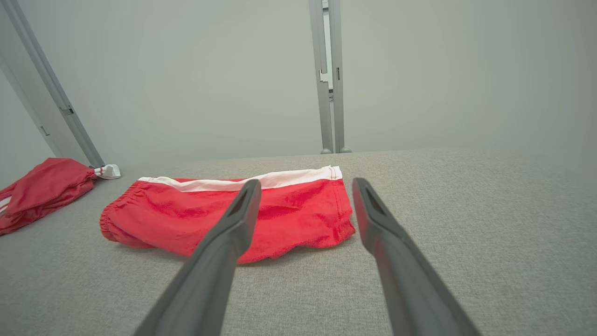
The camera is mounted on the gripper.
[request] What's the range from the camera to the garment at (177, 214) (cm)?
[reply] Roughly 29.2 cm
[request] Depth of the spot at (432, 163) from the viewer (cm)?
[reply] Roughly 40.5 cm
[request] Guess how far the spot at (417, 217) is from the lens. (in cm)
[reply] Roughly 28.8 cm
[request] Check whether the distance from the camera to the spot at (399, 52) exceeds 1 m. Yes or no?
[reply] No
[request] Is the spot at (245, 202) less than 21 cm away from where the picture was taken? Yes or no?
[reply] Yes
